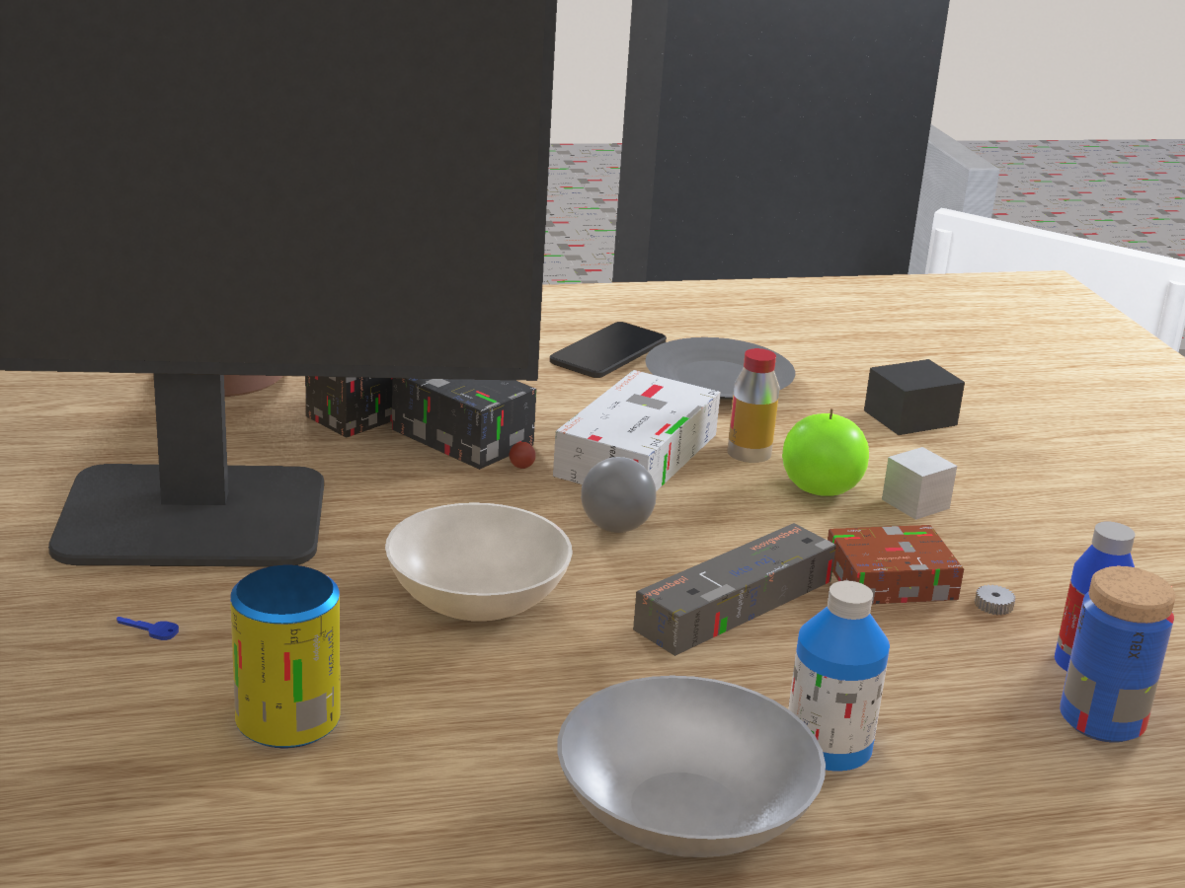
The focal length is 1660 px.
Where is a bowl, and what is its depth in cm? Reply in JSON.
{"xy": [690, 764], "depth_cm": 116.8}
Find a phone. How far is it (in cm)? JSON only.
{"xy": [607, 349], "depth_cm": 182.9}
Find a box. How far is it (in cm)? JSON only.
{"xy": [465, 416], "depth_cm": 155.6}
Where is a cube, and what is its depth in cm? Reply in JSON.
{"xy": [918, 482], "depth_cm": 151.7}
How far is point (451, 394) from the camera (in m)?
1.570
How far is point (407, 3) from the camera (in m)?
1.268
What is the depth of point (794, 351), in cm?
187.8
